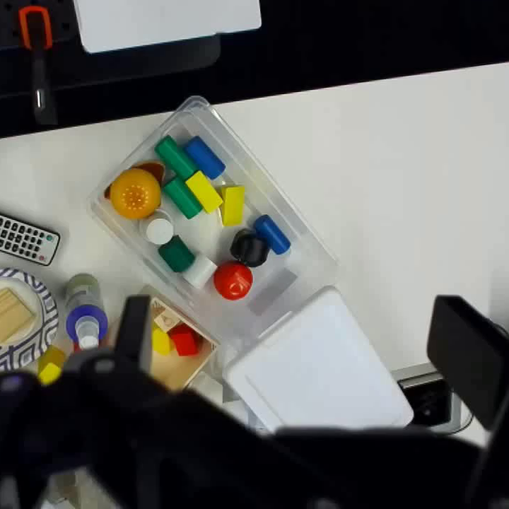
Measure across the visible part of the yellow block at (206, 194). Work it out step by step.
True span ≈ 5.8 cm
Edge pixels: (192, 175), (216, 208)
Apparent span = √((216 - 192)² + (208 - 175)²) = 41 px
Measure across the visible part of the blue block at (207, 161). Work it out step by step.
True span ≈ 6.4 cm
Edge pixels: (188, 141), (220, 175)
Apparent span = √((220 - 188)² + (175 - 141)²) = 47 px
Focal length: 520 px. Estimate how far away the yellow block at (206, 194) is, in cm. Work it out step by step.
Distance from the camera = focal length · true span / apparent span = 520 · 5.8 / 41 = 73.6 cm
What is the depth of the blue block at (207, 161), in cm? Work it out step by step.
Distance from the camera = focal length · true span / apparent span = 520 · 6.4 / 47 = 70.8 cm
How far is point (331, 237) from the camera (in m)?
0.826
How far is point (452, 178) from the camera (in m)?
0.851
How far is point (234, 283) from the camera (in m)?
0.763
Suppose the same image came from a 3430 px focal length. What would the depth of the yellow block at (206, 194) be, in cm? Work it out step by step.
Distance from the camera = focal length · true span / apparent span = 3430 · 5.8 / 41 = 485.2 cm
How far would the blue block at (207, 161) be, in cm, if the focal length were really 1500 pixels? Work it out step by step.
Distance from the camera = focal length · true span / apparent span = 1500 · 6.4 / 47 = 204.3 cm
